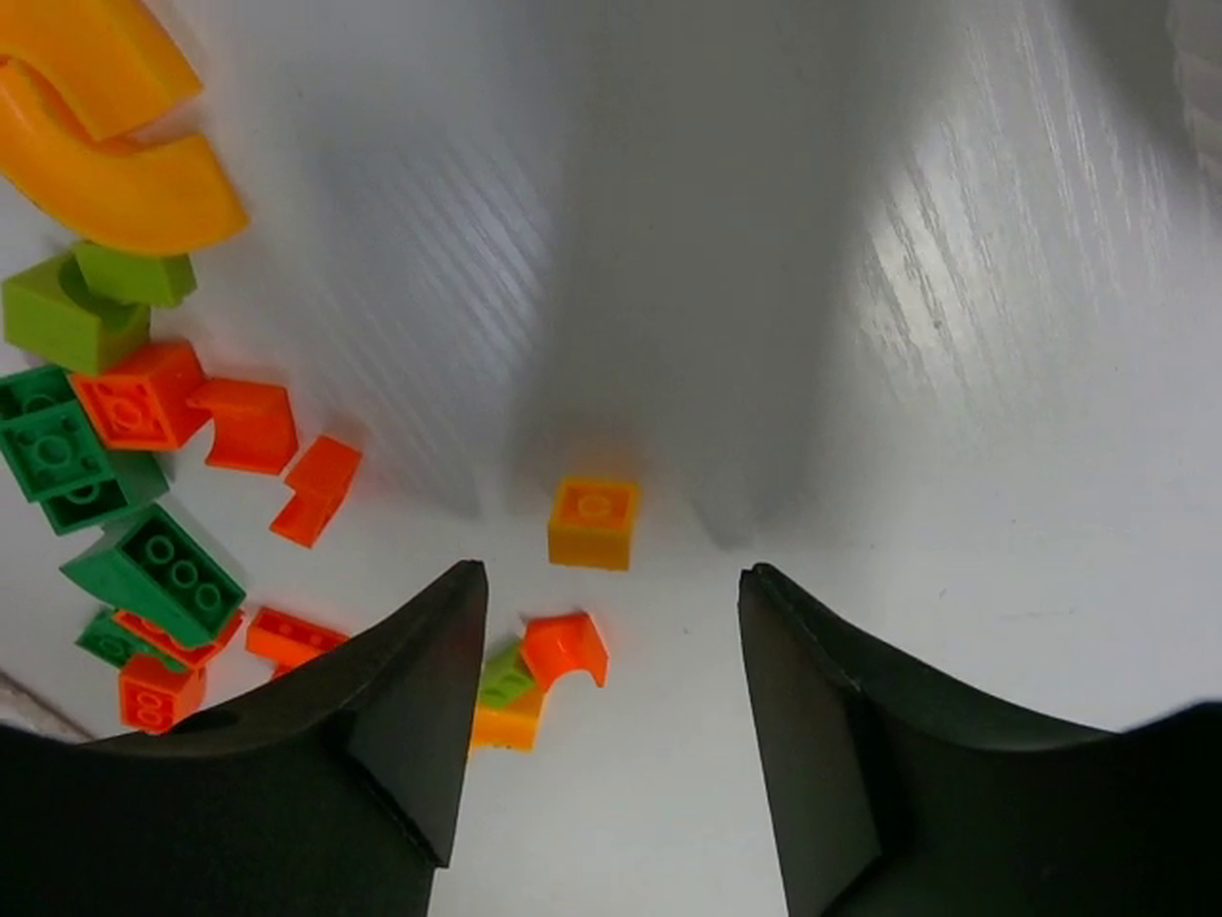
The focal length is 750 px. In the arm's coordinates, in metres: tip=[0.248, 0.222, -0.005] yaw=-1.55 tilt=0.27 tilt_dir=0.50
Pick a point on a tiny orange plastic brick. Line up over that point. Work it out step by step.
Tiny orange plastic brick: at (592, 524)
Going straight down, the gripper lands at: (610, 577)
Offset right in the image ≈ -0.004 m
Offset up in the image ≈ 0.012 m
Image right, in the arm's axes = (cos(yaw), sin(yaw)) = (cos(-1.55), sin(-1.55)) = (0.021, -1.000)
Image up, in the arm's axes = (-sin(yaw), cos(yaw)) = (1.000, 0.021)
Move = offset right × image right + offset up × image up = -0.004 × (0.021, -1.000) + 0.012 × (1.000, 0.021) = (0.012, 0.004) m
New position = tip + move = (0.248, 0.222) + (0.012, 0.004) = (0.260, 0.226) m
Distance to move = √(0.012² + 0.004²) = 0.013 m
Lined up before the move (within 0.02 m)? 0.013 < 0.02, so yes
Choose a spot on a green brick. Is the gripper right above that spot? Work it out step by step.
Green brick: at (117, 276)
Going straight down, the gripper lands at: (610, 577)
Offset right in the image ≈ -0.088 m
Offset up in the image ≈ 0.056 m
Image right, in the arm's axes = (cos(yaw), sin(yaw)) = (cos(-1.55), sin(-1.55)) = (0.021, -1.000)
Image up, in the arm's axes = (-sin(yaw), cos(yaw)) = (1.000, 0.021)
Move = offset right × image right + offset up × image up = -0.088 × (0.021, -1.000) + 0.056 × (1.000, 0.021) = (0.054, 0.089) m
New position = tip + move = (0.248, 0.222) + (0.054, 0.089) = (0.302, 0.311) m
Distance to move = √(0.054² + 0.089²) = 0.104 m
Lined up (within 0.02 m)? 0.104 ≥ 0.02, so no
